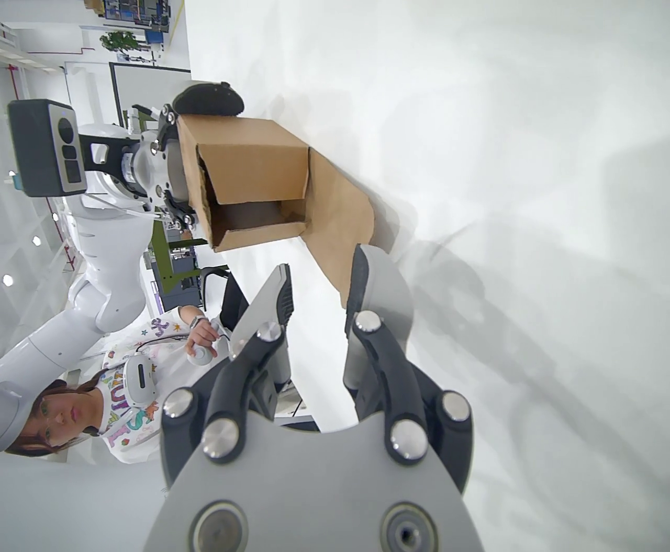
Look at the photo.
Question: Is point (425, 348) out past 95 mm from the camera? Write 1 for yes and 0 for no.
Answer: 1

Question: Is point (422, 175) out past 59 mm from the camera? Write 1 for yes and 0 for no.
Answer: 1

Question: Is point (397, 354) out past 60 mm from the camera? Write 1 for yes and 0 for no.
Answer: 1

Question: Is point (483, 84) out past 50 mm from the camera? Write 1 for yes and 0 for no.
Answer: 1

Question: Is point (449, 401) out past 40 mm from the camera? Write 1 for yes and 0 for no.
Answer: 1

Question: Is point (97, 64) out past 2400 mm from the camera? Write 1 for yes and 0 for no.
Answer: 1

